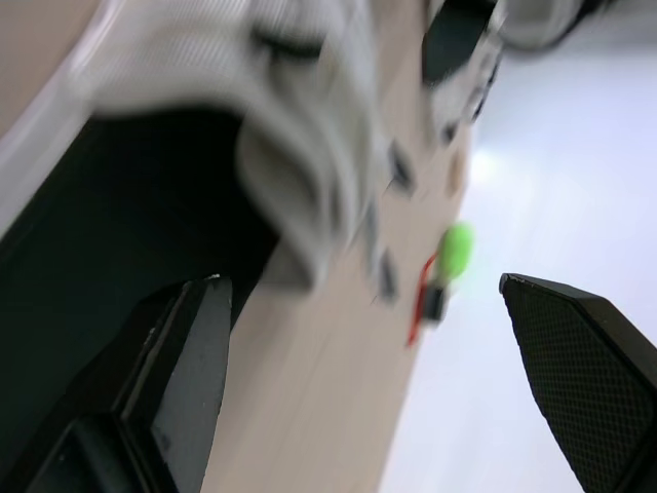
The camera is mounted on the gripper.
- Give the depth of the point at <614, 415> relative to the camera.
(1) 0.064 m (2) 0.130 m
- 1
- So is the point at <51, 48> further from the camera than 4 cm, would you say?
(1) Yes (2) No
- 1
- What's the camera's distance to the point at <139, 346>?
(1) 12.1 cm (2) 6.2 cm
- 2
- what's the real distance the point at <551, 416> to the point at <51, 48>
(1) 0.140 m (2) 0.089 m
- 1
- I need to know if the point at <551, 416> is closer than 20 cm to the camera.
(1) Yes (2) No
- 1
